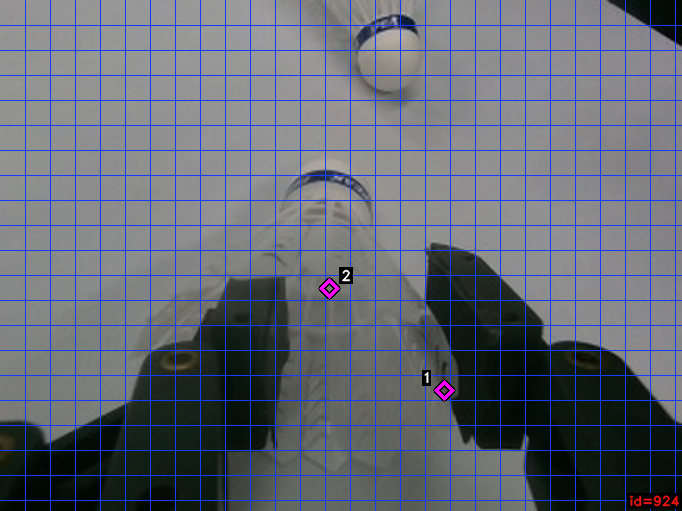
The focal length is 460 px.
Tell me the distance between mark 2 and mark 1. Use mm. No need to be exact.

33 mm

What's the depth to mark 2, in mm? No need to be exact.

106 mm

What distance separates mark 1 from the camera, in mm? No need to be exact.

93 mm

